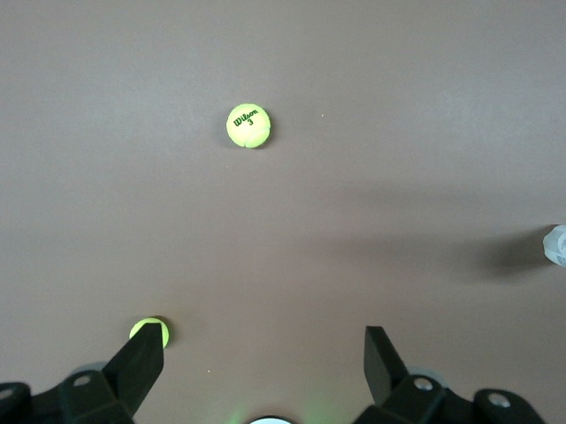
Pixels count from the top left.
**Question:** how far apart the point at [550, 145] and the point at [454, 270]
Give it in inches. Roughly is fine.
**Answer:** 11 inches

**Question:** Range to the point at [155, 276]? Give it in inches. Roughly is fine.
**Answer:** 25 inches

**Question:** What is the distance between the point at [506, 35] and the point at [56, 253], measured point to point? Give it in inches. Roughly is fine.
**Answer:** 34 inches

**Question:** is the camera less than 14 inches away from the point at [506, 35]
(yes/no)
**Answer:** no

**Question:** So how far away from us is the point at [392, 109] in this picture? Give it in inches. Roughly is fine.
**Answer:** 23 inches

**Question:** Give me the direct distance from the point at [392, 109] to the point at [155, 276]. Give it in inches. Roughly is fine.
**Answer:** 20 inches

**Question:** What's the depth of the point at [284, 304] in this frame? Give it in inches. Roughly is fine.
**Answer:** 25 inches

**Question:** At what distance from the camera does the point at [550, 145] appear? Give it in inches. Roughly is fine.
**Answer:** 23 inches

